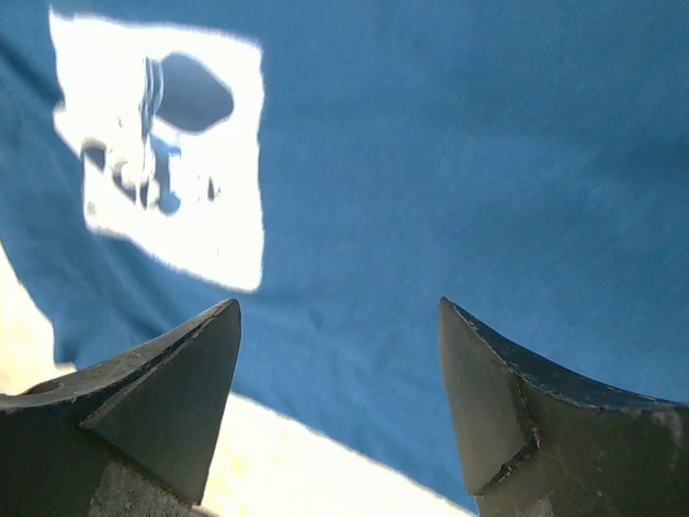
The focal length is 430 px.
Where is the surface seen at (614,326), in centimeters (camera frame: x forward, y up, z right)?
(21.4, -3.4, 13.7)

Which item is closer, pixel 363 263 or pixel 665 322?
pixel 665 322

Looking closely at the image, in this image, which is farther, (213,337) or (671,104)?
(671,104)

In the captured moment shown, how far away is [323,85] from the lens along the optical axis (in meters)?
0.23

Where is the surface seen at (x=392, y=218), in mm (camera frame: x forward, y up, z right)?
(247, 23, 27)

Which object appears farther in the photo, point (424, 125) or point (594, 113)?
point (424, 125)

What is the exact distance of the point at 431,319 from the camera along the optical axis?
10.30 inches

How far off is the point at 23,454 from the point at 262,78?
235 millimetres

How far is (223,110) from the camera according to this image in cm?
27.2

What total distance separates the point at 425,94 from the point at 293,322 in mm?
181

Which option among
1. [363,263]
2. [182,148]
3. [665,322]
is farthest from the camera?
[182,148]

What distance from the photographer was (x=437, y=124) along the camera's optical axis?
21.5 centimetres

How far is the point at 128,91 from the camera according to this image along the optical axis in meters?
0.30

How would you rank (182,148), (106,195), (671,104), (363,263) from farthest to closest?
1. (106,195)
2. (182,148)
3. (363,263)
4. (671,104)

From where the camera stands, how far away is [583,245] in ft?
0.68

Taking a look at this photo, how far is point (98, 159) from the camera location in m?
0.34

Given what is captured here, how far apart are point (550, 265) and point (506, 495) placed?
0.528 feet

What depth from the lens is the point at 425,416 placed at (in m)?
0.29

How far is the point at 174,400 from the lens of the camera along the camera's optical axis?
0.314 feet

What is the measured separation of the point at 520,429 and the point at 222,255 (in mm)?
279

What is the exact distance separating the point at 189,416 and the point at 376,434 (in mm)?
245

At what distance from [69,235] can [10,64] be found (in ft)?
0.48

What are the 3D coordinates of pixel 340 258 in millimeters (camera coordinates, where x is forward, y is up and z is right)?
(275, 0, -2)
